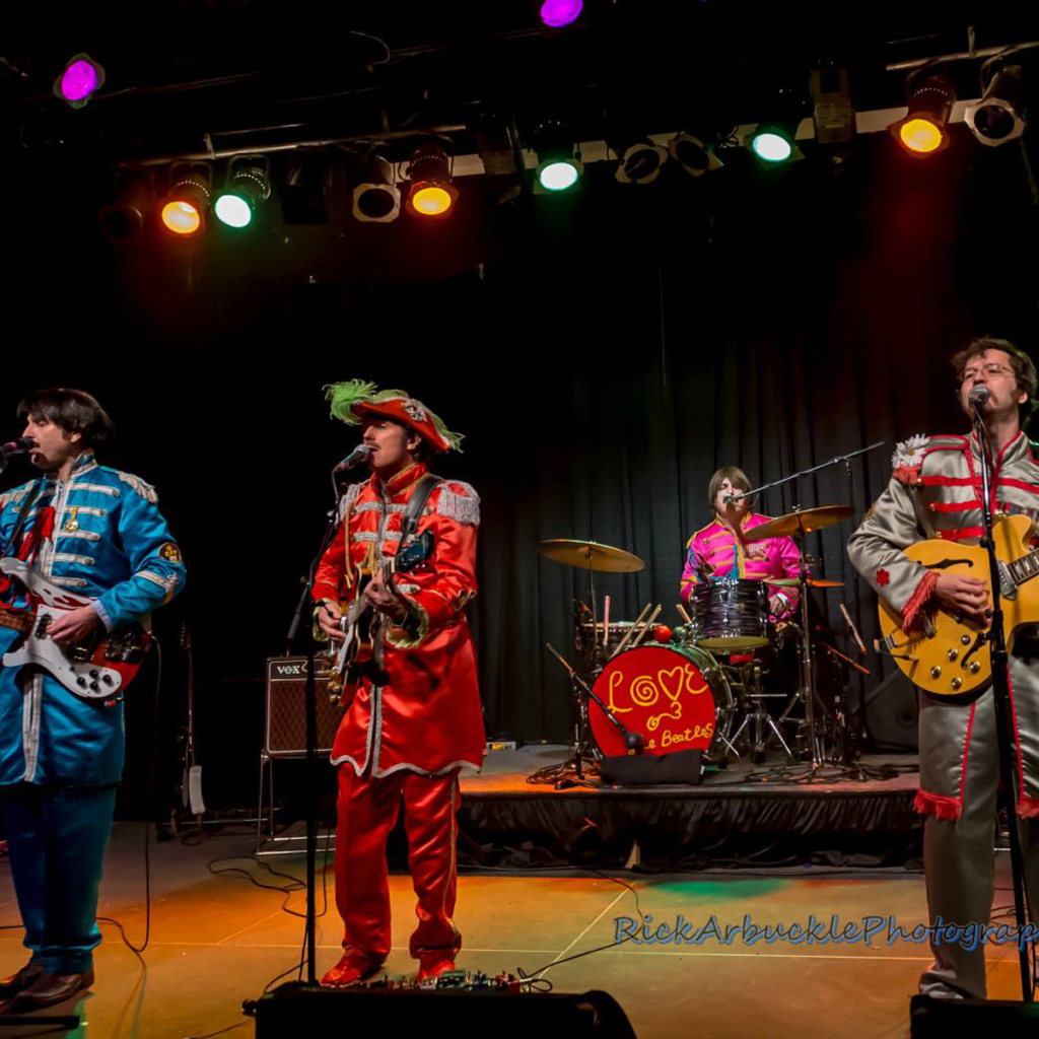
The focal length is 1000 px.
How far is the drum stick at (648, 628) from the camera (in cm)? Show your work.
Edge pixels: (661, 605), (634, 647)
Actual size parallel to the image plane ≈ 33.7 cm
Apparent size = sqrt((661 - 634)^2 + (647 - 605)^2) = 50 px
Distance from the camera = focal length * actual size / apparent size = 1000 * 33.7 / 50 = 674.0 cm
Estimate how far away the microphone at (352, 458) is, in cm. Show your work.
Edge pixels: (333, 475), (367, 445)
Actual size parallel to the image plane ≈ 15.3 cm
Apparent size = sqrt((367 - 333)^2 + (475 - 445)^2) = 45 px
Distance from the camera = focal length * actual size / apparent size = 1000 * 15.3 / 45 = 340.0 cm
